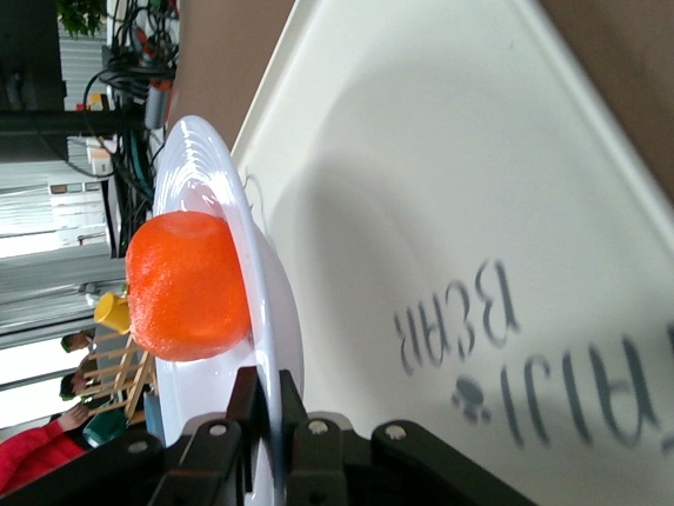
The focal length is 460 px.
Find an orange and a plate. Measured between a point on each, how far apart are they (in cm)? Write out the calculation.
Orange: at (186, 288), depth: about 20.5 cm
Plate: at (197, 179), depth: about 22.7 cm
Gap in the image plane: about 5.2 cm
Depth gap = 22.7 - 20.5 = 2.2 cm
Distance = sqrt(gap in the image plane^2 + depth gap^2) = sqrt(5.2^2 + 2.2^2) = 5.6 cm
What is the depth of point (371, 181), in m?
0.238
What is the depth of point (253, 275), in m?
0.151
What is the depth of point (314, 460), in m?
0.101
